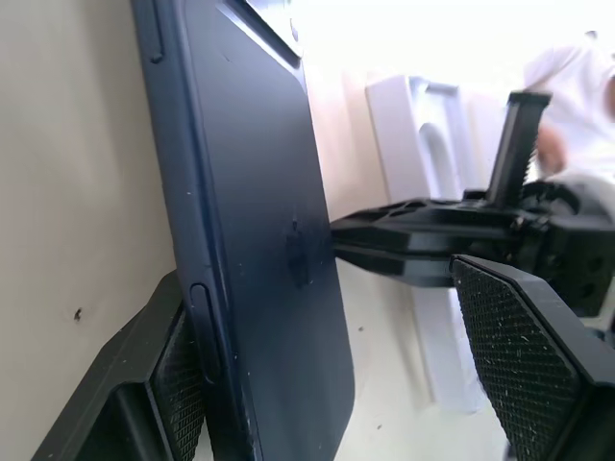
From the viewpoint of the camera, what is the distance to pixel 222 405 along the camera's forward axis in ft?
0.230

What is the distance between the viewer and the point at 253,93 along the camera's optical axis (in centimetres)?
9.5

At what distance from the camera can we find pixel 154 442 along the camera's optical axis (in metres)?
0.061

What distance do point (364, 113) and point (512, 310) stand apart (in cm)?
15.7

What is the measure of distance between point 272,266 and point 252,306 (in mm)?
16

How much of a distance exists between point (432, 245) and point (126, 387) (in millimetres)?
106

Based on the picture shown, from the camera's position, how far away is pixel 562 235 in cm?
12.5

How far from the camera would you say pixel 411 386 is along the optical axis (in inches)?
8.52

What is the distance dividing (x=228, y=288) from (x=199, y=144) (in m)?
0.027

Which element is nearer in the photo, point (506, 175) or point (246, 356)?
point (246, 356)

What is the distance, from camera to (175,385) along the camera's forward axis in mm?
63

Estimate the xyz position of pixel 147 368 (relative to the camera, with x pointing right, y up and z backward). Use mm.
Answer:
(-25, -21, -58)

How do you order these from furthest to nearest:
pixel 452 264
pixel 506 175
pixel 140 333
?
pixel 506 175
pixel 452 264
pixel 140 333

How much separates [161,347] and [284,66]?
0.097m

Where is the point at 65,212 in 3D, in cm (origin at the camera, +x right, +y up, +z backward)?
(-5.1, 0.4, -7.9)

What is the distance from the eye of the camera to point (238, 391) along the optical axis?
0.069 m

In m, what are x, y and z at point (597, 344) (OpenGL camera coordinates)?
(0.048, -0.018, -0.061)

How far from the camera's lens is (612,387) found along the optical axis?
5.4 cm

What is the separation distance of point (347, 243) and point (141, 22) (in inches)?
3.90

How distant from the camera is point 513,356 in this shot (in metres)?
0.072

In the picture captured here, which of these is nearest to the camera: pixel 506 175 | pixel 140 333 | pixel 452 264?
pixel 140 333

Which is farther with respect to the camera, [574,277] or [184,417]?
[574,277]

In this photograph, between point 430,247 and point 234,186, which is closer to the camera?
point 234,186
